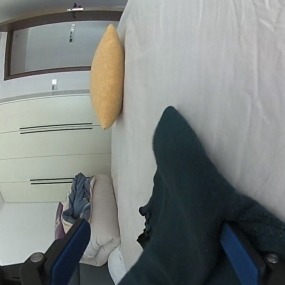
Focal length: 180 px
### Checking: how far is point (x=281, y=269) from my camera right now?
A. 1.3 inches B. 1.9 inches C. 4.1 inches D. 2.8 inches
B

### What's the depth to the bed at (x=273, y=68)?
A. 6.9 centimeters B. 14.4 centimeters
A

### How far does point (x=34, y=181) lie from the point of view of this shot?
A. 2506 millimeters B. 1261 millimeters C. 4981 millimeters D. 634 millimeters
A

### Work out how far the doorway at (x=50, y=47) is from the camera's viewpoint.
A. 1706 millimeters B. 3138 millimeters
B

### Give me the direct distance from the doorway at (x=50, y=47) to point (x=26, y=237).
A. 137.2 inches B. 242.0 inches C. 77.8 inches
A

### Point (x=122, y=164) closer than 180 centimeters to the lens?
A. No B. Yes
B

